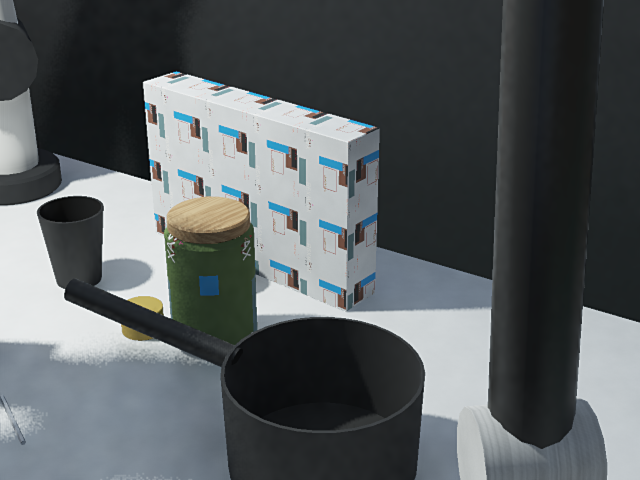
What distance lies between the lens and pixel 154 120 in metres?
1.199

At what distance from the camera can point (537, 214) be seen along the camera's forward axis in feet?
2.054

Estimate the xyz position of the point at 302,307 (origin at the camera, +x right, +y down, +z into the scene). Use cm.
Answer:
(-1.9, 7.5, 111.2)

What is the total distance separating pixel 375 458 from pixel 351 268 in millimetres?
331

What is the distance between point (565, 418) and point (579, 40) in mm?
253

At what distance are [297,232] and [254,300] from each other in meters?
0.116

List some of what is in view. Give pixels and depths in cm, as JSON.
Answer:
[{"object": "cup", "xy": [73, 239], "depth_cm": 110.9}, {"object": "pot", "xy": [300, 392], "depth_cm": 93.9}]

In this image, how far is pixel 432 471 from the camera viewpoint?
2.838 feet

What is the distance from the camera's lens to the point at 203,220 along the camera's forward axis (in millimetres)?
976

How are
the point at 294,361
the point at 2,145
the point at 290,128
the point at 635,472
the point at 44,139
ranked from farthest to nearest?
the point at 44,139 > the point at 2,145 > the point at 290,128 > the point at 294,361 > the point at 635,472

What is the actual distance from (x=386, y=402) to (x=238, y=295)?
18.7cm

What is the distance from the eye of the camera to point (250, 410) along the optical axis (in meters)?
0.910

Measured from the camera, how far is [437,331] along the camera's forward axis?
1.067 meters

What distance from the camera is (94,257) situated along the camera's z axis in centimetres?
113.7

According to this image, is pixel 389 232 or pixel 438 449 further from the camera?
pixel 389 232

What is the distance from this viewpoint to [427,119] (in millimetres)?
1390

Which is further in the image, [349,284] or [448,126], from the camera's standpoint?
[448,126]

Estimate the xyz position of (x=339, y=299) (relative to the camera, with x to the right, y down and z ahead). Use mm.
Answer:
(21, 65, 1102)
